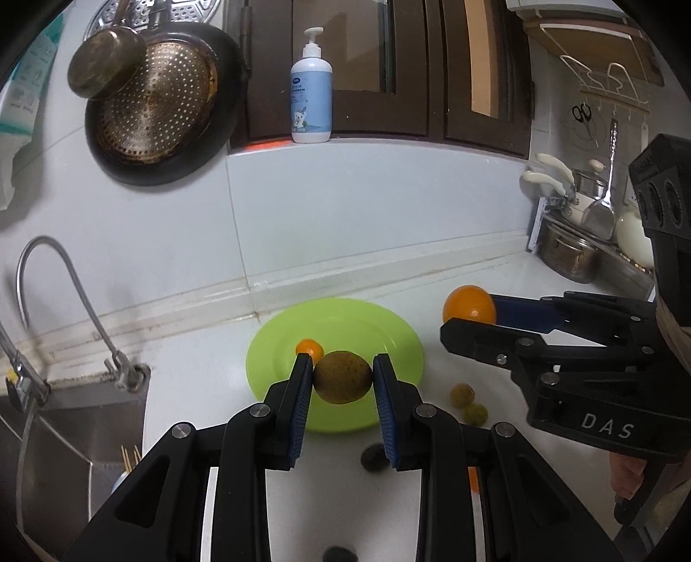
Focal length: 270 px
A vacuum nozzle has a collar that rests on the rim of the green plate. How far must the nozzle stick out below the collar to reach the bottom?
0.015 m

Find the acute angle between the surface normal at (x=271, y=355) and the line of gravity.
17°

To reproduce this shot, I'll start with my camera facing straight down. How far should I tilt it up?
59°

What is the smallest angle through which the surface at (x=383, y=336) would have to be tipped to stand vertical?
72°

